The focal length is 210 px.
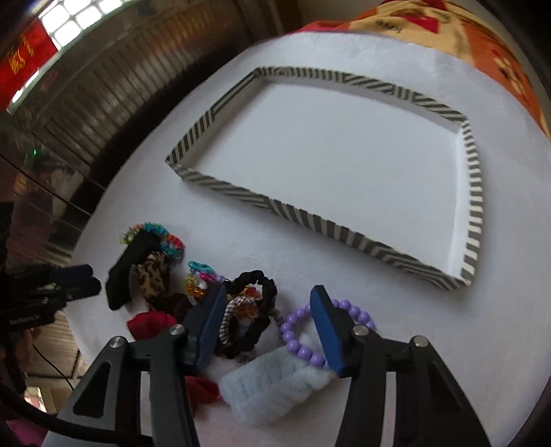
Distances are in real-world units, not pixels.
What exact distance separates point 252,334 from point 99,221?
1.097 ft

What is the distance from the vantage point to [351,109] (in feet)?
0.744

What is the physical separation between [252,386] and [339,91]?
359 mm

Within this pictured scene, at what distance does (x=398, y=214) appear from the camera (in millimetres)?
167

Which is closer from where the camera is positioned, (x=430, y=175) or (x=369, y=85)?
(x=430, y=175)

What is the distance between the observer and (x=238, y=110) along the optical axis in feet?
0.905

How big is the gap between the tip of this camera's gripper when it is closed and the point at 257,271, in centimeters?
3.3

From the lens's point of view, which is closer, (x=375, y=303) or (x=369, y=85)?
(x=375, y=303)

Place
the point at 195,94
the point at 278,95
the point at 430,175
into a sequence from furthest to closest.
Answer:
the point at 195,94 > the point at 278,95 > the point at 430,175

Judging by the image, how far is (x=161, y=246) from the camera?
0.201 meters

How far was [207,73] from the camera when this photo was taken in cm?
44.0

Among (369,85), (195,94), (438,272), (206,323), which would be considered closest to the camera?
(206,323)

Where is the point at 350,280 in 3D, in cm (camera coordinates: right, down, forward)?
(6.8, 3.7, 16.0)

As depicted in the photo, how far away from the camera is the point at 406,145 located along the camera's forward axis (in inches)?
7.41

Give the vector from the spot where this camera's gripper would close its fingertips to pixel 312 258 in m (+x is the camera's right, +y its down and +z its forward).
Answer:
(0.037, -0.017, 0.046)

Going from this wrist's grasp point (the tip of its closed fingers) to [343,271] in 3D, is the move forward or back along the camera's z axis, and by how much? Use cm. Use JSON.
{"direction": "forward", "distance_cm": 3.5}

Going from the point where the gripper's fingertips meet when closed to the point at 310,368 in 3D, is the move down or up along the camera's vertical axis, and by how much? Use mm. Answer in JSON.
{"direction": "down", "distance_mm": 53}

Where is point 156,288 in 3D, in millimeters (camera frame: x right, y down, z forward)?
(-97, 48, 165)

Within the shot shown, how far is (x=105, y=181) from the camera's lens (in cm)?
38.2

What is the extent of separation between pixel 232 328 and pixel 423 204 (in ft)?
0.689

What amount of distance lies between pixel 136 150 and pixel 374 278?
425 mm

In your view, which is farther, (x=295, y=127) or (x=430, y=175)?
(x=295, y=127)

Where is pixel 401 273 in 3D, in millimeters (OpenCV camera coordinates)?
(113, 32, 149)

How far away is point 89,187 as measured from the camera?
1.153 ft

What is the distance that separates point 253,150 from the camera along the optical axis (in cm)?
23.7

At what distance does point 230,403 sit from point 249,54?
586 mm

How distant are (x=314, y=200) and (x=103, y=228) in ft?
1.080
